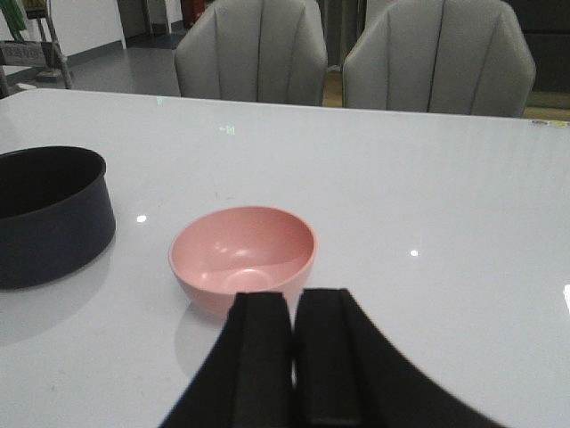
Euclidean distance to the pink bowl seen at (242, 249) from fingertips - 34.3 centimeters
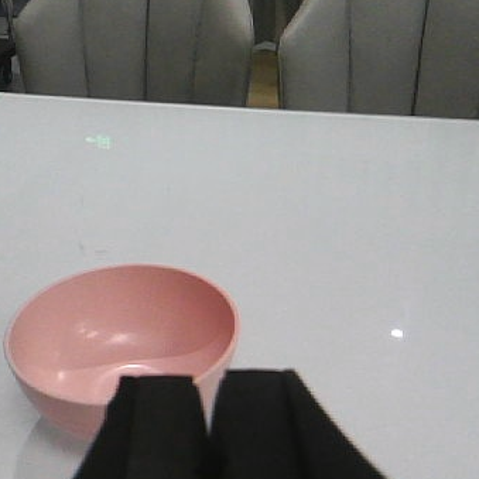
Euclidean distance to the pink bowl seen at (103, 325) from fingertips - 34.4 centimeters
